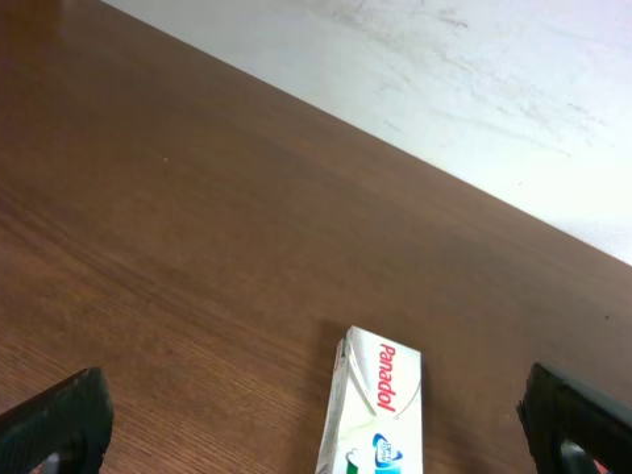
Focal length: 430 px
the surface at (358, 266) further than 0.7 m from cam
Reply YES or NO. NO
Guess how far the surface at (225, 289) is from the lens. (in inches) 12 in
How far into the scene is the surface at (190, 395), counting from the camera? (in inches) 9 in
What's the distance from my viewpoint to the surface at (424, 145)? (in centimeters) 59 cm
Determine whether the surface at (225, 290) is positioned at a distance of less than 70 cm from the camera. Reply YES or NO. YES
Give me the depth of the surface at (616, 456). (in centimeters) 7 cm
